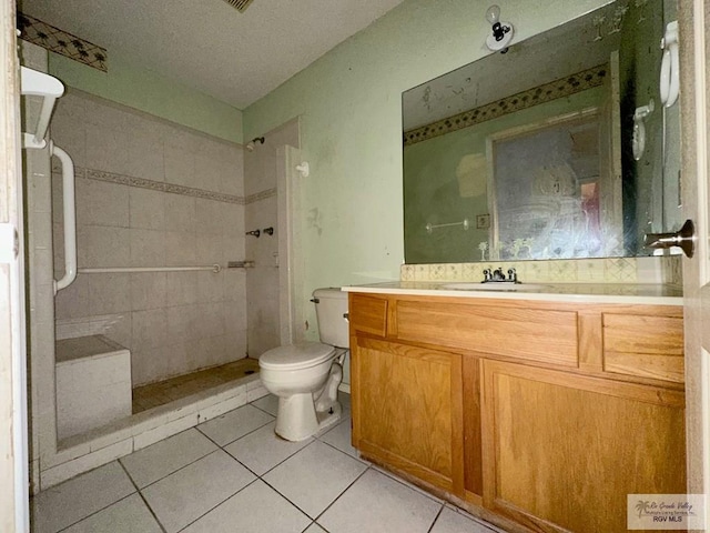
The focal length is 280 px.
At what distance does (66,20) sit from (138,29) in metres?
0.40

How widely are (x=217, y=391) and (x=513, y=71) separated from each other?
2382 millimetres

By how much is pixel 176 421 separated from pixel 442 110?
225 cm

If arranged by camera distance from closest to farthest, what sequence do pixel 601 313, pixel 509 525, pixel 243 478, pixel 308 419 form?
1. pixel 601 313
2. pixel 509 525
3. pixel 243 478
4. pixel 308 419

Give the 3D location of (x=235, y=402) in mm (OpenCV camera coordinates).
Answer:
(-776, 884, 1833)

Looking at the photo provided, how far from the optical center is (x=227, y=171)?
2607 millimetres

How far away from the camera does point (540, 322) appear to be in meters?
0.81

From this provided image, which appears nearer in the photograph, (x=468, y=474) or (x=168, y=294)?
(x=468, y=474)

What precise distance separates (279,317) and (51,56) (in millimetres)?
2227

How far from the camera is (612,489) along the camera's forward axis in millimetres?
732

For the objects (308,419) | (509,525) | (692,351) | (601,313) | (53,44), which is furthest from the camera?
(53,44)

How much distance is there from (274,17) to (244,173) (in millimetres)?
1317

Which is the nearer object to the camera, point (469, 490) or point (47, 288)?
point (469, 490)

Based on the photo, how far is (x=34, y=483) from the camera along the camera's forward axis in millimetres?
1152

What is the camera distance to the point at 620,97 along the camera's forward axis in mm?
1082

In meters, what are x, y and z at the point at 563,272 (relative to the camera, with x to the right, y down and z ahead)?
(0.86, 0.03, 1.17)

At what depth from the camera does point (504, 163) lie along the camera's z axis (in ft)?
4.36

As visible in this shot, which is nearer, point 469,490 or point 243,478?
point 469,490

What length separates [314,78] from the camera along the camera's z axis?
2.06m

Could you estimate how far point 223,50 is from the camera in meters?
1.96

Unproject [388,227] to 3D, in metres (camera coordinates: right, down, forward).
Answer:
(0.21, -0.24, 1.71)

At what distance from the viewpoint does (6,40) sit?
43 cm

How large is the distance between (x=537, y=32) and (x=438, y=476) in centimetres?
186
